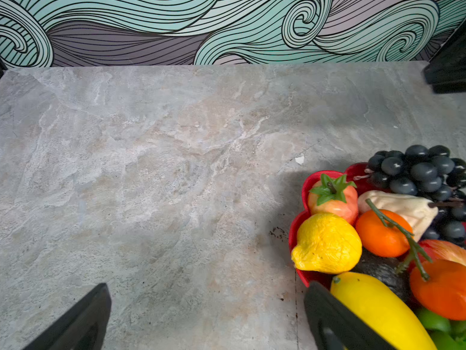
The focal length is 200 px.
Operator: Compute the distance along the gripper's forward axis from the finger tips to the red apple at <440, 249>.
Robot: It's 0.087 m.
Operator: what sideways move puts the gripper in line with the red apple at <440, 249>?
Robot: Probably 0.235 m to the right.
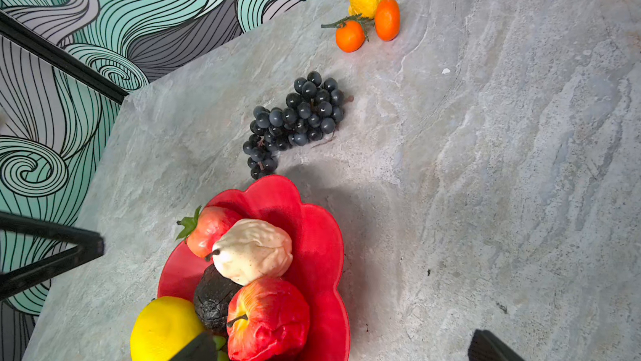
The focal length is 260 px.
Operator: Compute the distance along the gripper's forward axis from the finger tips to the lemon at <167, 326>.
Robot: It's 0.108 m.
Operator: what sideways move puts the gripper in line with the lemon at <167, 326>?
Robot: Probably 0.168 m to the left.
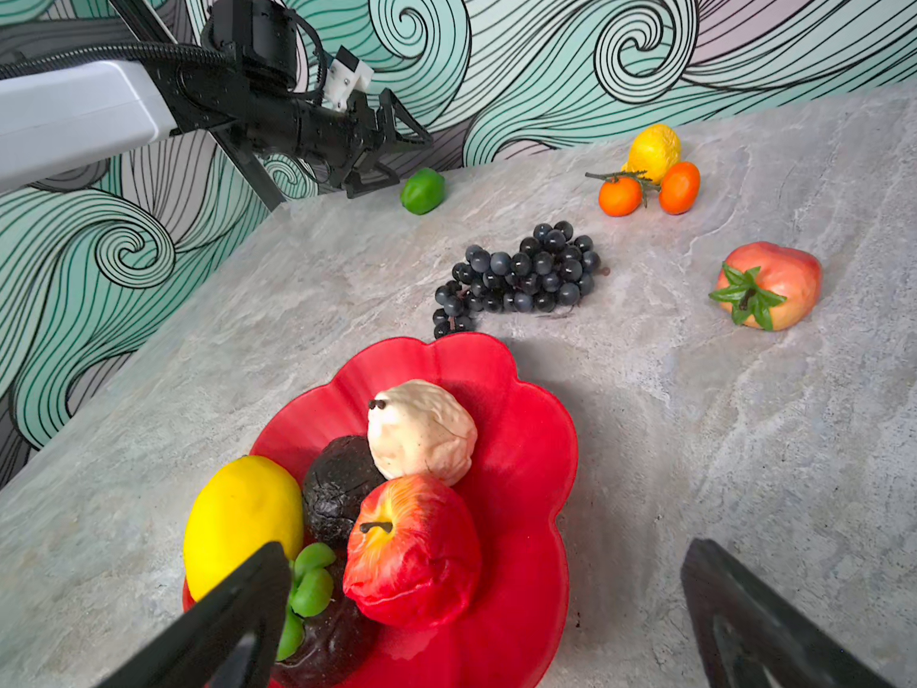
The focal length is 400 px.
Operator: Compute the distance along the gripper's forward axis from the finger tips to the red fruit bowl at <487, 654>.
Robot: It's 0.043 m.
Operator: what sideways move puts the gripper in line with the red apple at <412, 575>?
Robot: Probably 0.033 m to the left.
